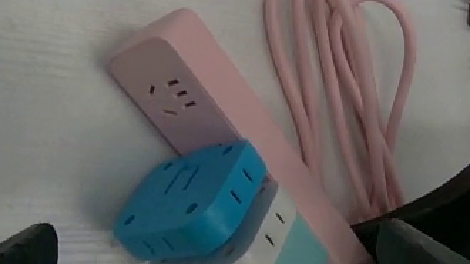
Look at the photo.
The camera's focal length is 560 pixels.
Would you say the pink power strip is to the left of my fingertips? Yes or no?
yes
Which way in the image, up or down, should the robot move the pink power strip to put it at the blue plug block seen at (192,200)?
down
As pictured, are the gripper fingers to the left or the right of the blue plug block seen at (192,200)?
right
